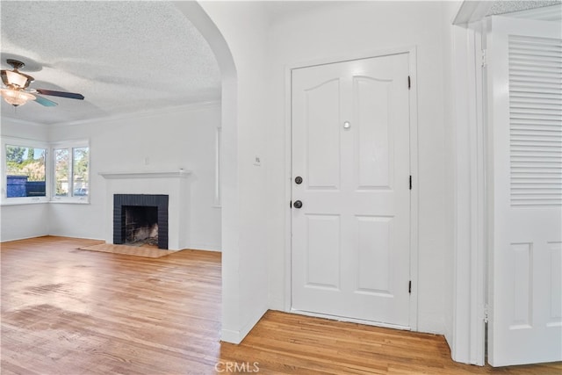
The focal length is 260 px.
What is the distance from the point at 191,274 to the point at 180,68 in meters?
2.57

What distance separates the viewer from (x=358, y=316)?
2.04m

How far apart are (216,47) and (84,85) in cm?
321

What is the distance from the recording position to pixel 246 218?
1885mm

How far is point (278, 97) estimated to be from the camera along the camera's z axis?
2.23 metres

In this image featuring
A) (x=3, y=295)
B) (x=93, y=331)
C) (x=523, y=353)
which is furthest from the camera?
(x=3, y=295)

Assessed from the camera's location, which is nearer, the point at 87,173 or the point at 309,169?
the point at 309,169

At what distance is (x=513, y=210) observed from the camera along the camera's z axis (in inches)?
59.7

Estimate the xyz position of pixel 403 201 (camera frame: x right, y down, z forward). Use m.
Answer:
(0.90, 0.10, 1.94)

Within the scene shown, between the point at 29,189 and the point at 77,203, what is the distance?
1131 mm

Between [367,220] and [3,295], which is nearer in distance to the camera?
[367,220]

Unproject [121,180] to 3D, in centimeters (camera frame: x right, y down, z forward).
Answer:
(-305, -13, 506)

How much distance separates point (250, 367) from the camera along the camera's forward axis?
153 cm

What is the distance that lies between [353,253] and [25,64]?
4.16 m

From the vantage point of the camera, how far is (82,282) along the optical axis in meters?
3.02

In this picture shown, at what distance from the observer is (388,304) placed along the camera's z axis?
77.7 inches

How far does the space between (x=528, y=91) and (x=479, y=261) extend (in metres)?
1.02

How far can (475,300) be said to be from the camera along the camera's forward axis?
1575mm

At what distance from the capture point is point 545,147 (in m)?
1.52

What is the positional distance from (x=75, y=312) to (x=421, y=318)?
9.17 feet

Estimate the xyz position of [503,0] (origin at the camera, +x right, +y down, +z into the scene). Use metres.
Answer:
(1.20, -1.01, 1.42)

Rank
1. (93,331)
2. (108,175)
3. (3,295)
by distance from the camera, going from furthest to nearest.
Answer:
(108,175)
(3,295)
(93,331)
